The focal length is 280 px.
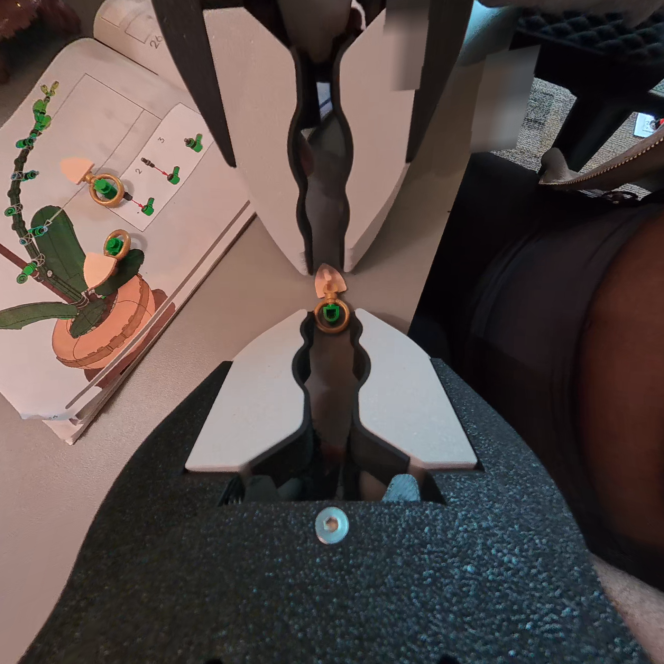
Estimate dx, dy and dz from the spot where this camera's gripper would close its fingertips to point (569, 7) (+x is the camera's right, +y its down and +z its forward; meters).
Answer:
(0.141, -0.184, 0.021)

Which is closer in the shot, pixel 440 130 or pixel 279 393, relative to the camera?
pixel 279 393

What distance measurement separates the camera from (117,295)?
154 mm

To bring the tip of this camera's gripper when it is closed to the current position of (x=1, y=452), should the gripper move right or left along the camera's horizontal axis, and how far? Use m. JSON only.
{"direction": "left", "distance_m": 0.166}

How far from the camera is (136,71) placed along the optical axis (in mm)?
180

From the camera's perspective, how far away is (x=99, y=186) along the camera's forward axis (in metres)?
0.16

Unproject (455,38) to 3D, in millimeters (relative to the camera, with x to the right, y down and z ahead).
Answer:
(39, -92, 87)

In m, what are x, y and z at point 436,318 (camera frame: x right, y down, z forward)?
(0.111, -0.014, 0.295)

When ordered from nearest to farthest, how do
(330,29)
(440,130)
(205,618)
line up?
(205,618) < (330,29) < (440,130)

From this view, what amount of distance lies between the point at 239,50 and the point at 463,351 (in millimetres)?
253

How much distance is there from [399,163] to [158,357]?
0.15 meters

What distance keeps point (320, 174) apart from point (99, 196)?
13.3 cm

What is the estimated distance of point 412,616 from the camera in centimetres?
4.0

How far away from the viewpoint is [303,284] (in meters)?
0.15

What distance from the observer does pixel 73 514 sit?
133 mm

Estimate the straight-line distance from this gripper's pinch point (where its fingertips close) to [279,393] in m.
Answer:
0.07

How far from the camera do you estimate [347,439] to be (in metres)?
0.14

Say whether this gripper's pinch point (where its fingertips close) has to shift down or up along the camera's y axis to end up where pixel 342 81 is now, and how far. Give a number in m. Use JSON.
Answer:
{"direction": "up", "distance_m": 0.075}

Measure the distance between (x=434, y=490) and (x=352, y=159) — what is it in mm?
113

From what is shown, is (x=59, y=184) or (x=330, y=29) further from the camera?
(x=59, y=184)

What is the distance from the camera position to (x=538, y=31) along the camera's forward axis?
0.749 feet

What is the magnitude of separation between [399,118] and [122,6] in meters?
0.23

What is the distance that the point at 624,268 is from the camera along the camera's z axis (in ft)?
0.56

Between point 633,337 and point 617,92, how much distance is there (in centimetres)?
24.3

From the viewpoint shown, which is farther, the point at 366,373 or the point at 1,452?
the point at 1,452

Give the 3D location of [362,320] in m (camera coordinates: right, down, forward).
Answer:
(0.013, -0.005, 0.116)

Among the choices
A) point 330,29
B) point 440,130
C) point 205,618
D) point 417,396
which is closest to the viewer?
point 205,618
